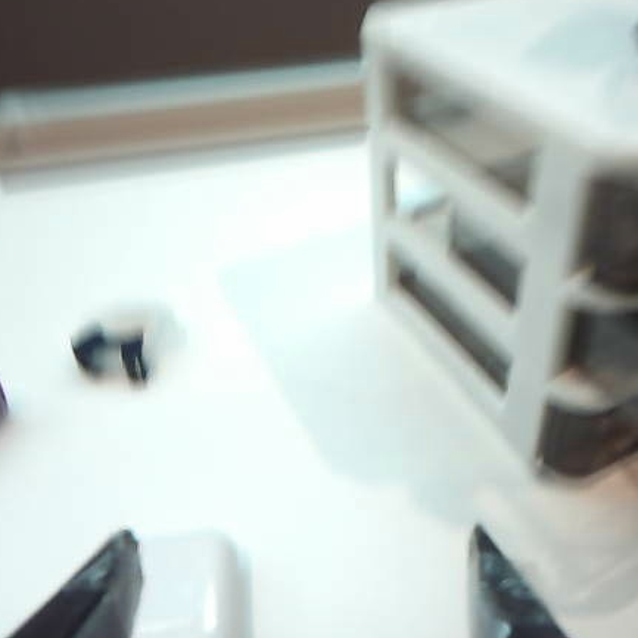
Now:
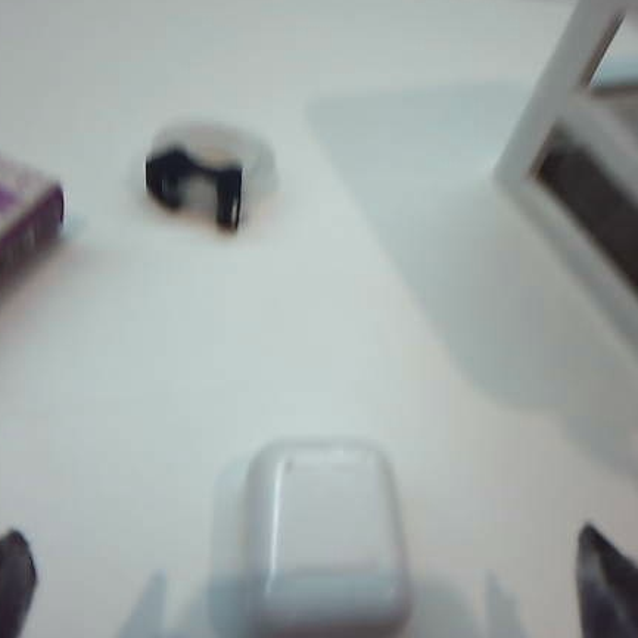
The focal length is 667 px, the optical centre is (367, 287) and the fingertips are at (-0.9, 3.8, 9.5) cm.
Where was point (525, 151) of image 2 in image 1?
[380, 271]
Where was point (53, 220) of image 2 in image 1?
out of view
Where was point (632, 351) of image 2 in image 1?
[483, 417]
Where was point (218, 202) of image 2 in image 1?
[127, 363]
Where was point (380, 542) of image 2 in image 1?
[208, 612]
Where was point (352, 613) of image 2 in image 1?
out of view
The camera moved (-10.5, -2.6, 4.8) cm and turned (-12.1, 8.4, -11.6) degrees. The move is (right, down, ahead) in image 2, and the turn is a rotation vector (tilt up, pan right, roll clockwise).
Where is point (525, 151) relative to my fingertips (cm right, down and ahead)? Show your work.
Same point in image 1: (380, 271)
Lens distortion: small
With the camera's turn undone = (380, 271) rotated by (12.1, -8.4, 11.6) degrees = (299, 120)
Disparity in x = 299 - 525 = -226 px
Pixels from centre = 299 - 367 = -68 px
Depth = (focal length * move right - pixels from centre * move ahead) / disparity = (667 * (-10.5) - (-68) * 4.8) / (-226) = (-7003.5 - (-326.4)) / (-226) = -6677.1 / (-226) = 29.5 cm
Right of the camera = (x - centre x) * depth / focal length = (525 - 367) * 29.5 / 667 = 7.0 cm
Down from the camera = (y - centre y) * depth / focal length = (151 - 287) * 29.5 / 667 = -6.0 cm
Offset = (right, down, depth) - fingertips = (7.0, -6.0, 29.5) - (-0.9, 3.8, 9.5) = (7.9, -9.8, 20.0) cm
Between the fingers? no
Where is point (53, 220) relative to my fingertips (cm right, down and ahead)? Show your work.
Same point in image 1: out of view, so can't triangulate
Estimated depth ≈ 22.7 cm
Right of the camera = (x - centre x) * depth / focal length = (53 - 367) * 22.7 / 667 = -10.7 cm
Down from the camera = (y - centre y) * depth / focal length = (220 - 287) * 22.7 / 667 = -2.3 cm
Offset = (right, down, depth) - fingertips = (-10.7, -2.3, 22.7) - (-0.9, 3.8, 9.5) = (-9.8, -6.1, 13.2) cm
Between the fingers? no
